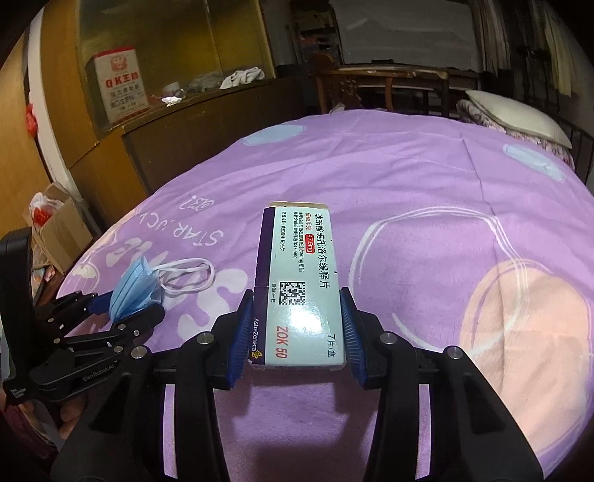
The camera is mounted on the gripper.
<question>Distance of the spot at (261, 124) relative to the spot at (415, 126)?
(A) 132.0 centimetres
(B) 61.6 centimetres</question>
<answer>(B) 61.6 centimetres</answer>
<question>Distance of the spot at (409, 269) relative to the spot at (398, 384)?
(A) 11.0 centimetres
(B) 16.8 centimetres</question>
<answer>(A) 11.0 centimetres</answer>
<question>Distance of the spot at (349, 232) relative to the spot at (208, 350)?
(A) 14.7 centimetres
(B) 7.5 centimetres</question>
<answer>(A) 14.7 centimetres</answer>
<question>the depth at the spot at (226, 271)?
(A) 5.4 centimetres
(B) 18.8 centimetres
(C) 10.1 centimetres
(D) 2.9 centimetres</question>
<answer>(B) 18.8 centimetres</answer>
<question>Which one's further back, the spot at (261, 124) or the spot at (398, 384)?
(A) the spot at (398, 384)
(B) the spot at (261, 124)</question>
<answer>(B) the spot at (261, 124)</answer>
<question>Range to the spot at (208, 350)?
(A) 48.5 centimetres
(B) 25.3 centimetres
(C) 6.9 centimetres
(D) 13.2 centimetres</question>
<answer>(C) 6.9 centimetres</answer>
